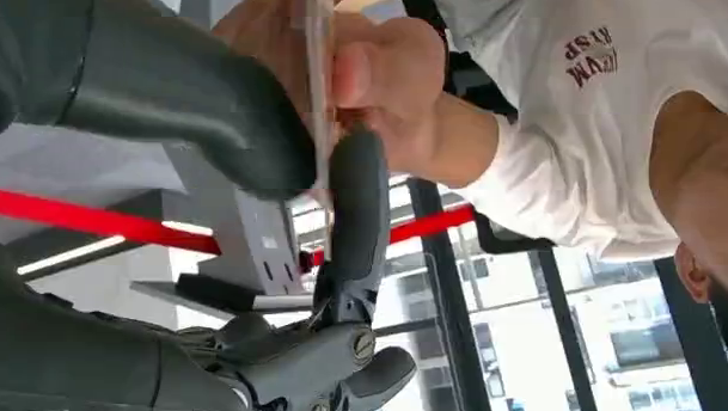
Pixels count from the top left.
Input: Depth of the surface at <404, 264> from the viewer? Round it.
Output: Looking through the camera, the surface at <404, 264> is about 12 feet away.
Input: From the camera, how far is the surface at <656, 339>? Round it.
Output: The camera's distance to the surface at <656, 339> comes out to 11 feet.
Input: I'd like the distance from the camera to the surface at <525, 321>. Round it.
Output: Along the camera's viewing axis, the surface at <525, 321> is 11 feet out.
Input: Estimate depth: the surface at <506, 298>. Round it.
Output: The surface at <506, 298> is at a depth of 12 feet.
